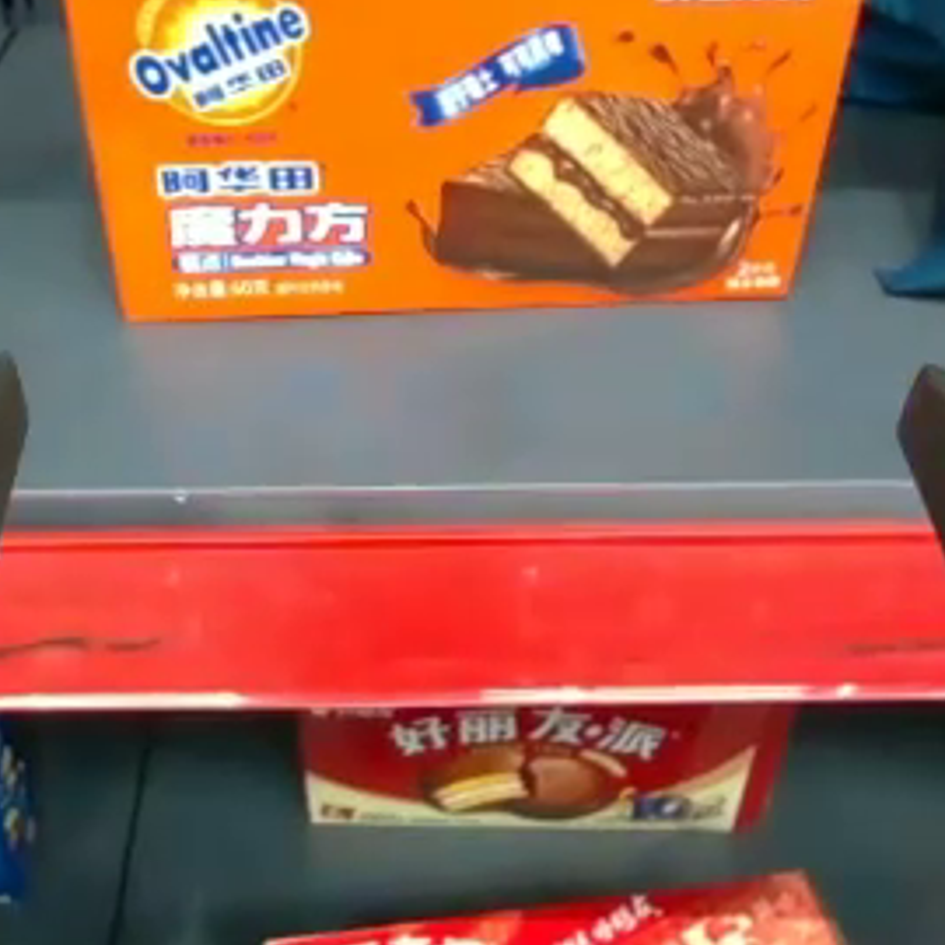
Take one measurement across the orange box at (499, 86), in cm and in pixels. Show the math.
Real size ≈ 17.8 cm
Opposite edges: (81, 96), (837, 79)
Apparent size = √((837 - 81)² + (96 - 79)²) = 756 px
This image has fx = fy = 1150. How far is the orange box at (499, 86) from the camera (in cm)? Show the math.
Distance from the camera = focal length · real size / apparent size = 1150 · 17.8 / 756 = 27.1 cm
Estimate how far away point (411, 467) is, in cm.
25.5
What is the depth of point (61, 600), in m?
0.248
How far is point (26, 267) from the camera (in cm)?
33.1
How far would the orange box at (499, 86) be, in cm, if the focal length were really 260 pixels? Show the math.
Distance from the camera = focal length · real size / apparent size = 260 · 17.8 / 756 = 6.1 cm
